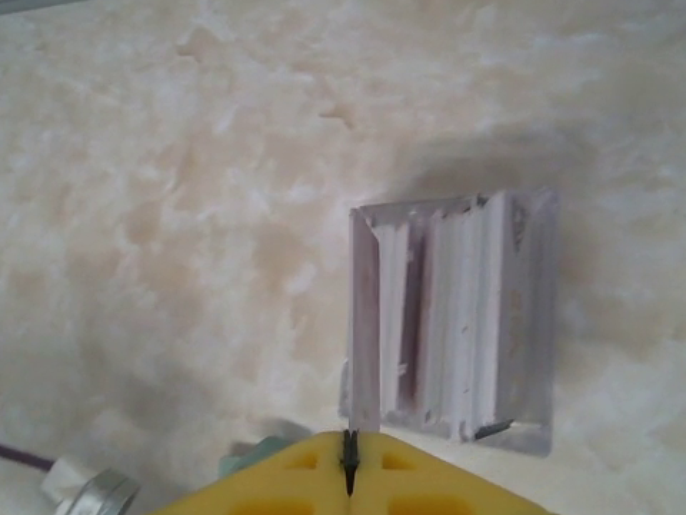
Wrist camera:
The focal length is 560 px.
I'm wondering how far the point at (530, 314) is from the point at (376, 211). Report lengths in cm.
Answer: Around 8.9 cm.
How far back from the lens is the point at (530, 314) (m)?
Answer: Around 0.246 m.
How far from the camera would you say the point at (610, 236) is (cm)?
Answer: Around 26.4 cm.
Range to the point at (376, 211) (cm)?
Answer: Around 28.3 cm.
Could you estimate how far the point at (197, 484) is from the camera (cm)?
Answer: Around 36.0 cm.
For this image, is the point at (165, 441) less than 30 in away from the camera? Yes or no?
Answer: Yes.
